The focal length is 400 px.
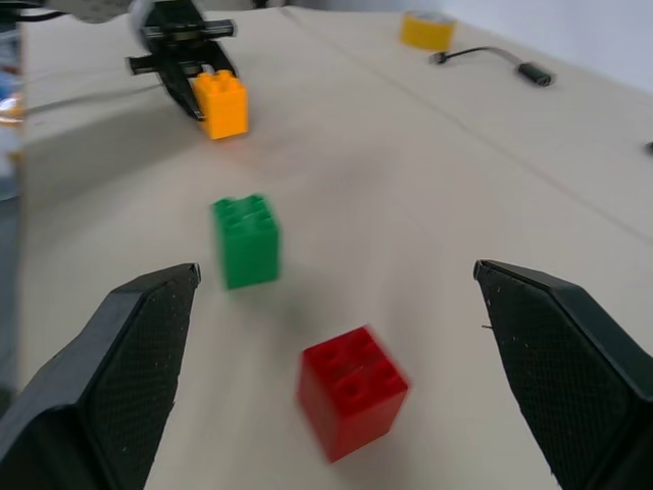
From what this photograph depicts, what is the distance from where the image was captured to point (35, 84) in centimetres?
38.6

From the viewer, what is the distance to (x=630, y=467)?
0.189 feet

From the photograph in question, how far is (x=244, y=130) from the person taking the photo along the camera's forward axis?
343 mm

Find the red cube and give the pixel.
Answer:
(350,391)

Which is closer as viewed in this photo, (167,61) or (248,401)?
(248,401)

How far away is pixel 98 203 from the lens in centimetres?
26.3

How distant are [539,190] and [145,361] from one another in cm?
34.4

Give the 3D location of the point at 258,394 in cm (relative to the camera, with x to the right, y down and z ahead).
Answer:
(-2.7, 6.6, 17.6)

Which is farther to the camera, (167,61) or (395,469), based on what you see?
(167,61)

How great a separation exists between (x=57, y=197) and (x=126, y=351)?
0.25 m

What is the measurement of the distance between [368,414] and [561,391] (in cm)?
8.4

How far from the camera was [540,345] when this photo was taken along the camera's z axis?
0.07m

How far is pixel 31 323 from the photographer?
191mm

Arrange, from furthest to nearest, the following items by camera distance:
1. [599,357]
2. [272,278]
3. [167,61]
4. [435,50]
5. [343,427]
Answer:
[435,50]
[167,61]
[272,278]
[343,427]
[599,357]

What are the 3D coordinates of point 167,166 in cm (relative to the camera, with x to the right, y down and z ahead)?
(-11.5, -5.8, 30.1)

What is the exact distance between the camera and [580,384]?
0.06 m

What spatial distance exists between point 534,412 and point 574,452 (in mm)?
12

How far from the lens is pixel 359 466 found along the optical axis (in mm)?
159
